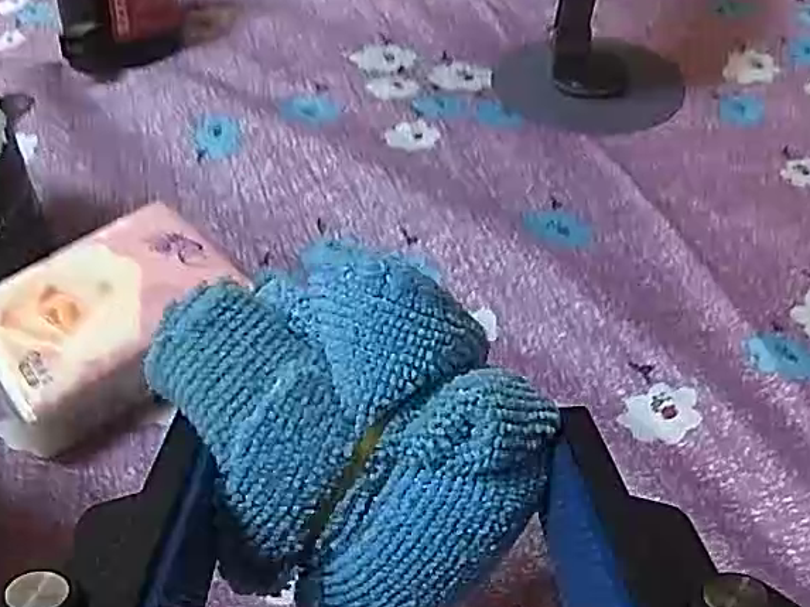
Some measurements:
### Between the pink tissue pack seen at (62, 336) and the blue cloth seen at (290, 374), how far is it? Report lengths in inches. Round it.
about 6 inches

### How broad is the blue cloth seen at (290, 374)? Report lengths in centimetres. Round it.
about 5 centimetres

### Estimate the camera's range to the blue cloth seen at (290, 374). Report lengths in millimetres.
about 106 millimetres

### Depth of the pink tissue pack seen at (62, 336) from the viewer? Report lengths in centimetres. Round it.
about 23 centimetres

